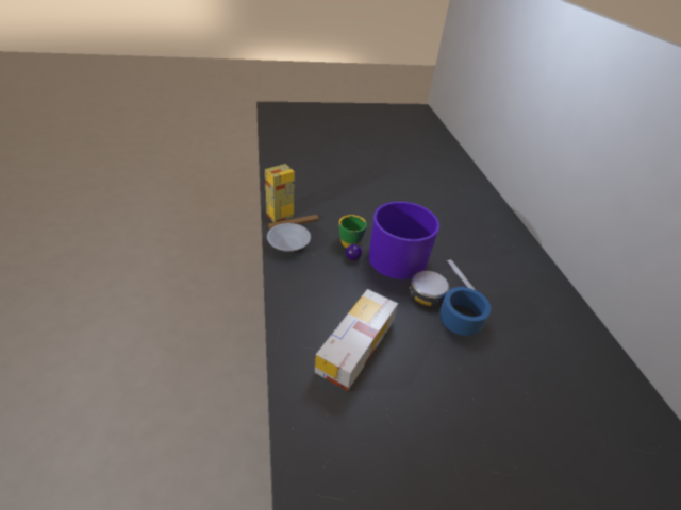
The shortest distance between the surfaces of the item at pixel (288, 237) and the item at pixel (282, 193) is 44 mm.
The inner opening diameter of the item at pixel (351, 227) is 62 mm.
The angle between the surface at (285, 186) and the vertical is 0 degrees.
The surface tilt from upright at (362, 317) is 90 degrees.
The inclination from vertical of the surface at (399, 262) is 2 degrees.
